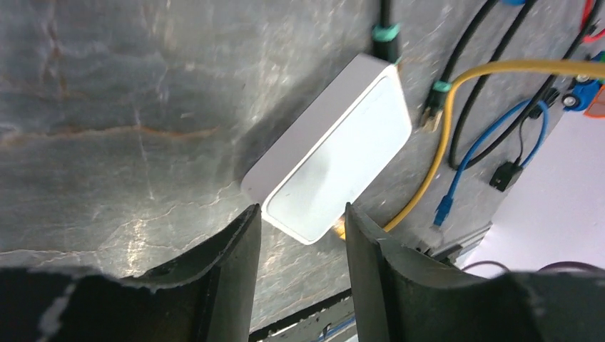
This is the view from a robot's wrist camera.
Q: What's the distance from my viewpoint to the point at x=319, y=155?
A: 6.2 inches.
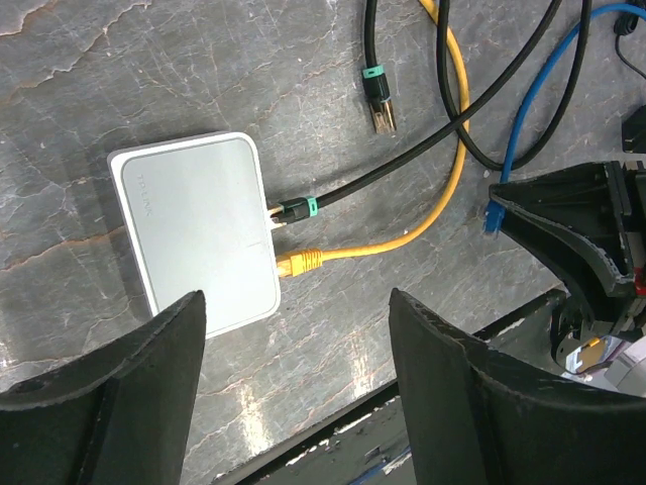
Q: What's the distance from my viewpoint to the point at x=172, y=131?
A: 8.7 inches.
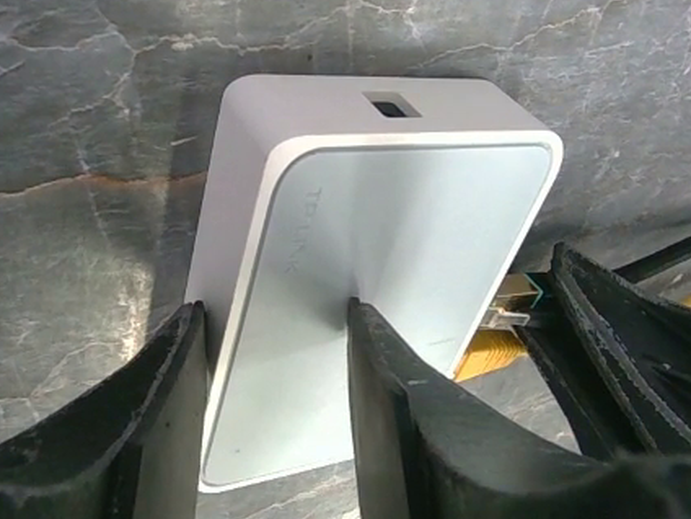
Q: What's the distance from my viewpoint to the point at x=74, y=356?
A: 6.1 inches.
